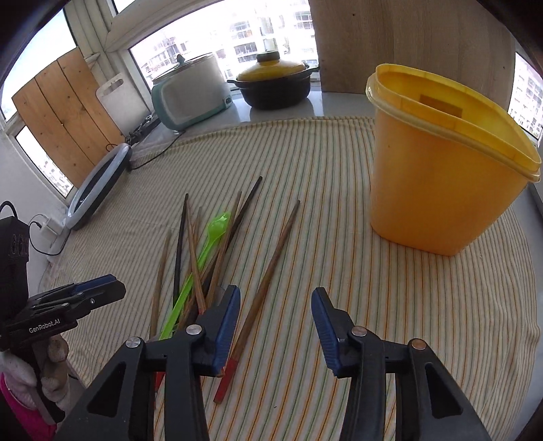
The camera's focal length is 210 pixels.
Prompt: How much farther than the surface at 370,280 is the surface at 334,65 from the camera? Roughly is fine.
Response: 163 mm

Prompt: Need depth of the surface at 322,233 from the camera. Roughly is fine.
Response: 206 mm

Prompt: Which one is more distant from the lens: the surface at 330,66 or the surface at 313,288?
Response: The surface at 330,66

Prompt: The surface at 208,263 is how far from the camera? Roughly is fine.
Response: 211 mm

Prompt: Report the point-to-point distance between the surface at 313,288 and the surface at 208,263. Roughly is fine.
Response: 110 mm

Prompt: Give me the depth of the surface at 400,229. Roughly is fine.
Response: 160 mm

